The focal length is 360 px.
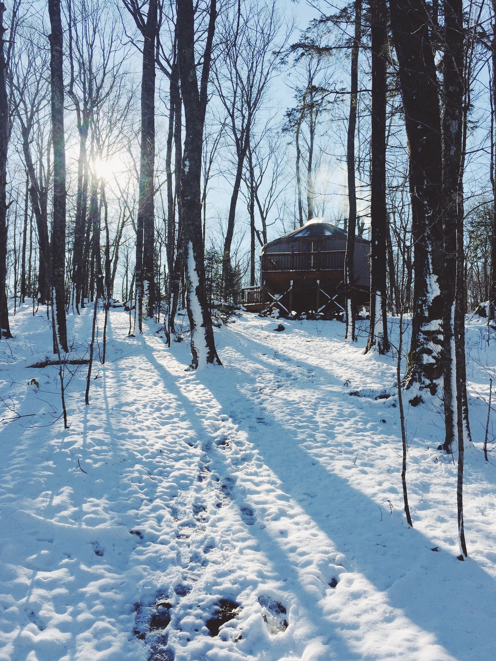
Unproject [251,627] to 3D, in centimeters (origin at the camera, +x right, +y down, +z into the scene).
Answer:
(2, 186, 223)

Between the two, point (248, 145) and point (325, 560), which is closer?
point (325, 560)

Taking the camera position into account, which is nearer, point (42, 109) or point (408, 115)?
point (408, 115)

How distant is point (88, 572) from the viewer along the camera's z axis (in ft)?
8.28

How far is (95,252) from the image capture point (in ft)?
55.1

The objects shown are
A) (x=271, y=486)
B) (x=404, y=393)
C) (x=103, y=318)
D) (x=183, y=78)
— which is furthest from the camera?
(x=103, y=318)

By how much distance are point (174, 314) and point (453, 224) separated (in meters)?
9.27

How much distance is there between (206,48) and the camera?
966 cm

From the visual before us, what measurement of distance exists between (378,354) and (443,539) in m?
5.82

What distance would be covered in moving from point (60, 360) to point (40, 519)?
1730 mm

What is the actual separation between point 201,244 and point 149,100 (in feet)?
22.0

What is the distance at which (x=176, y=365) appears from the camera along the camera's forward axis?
29.1 ft

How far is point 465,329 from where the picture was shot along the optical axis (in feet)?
35.8

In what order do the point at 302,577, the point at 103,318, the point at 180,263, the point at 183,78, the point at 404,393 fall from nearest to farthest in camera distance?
the point at 302,577
the point at 404,393
the point at 183,78
the point at 180,263
the point at 103,318

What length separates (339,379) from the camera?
288 inches

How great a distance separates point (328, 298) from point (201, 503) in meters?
14.7

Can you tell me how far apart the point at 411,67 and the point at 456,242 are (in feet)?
12.5

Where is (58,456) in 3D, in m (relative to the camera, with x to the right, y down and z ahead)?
(-2.03, 1.35, 3.81)

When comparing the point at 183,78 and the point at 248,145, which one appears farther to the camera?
the point at 248,145

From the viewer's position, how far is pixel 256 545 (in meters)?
3.01

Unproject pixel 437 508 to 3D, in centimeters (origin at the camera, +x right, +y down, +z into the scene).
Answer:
(175, 164, 328)

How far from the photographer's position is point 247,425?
5.50 metres

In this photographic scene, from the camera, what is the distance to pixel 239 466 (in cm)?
434
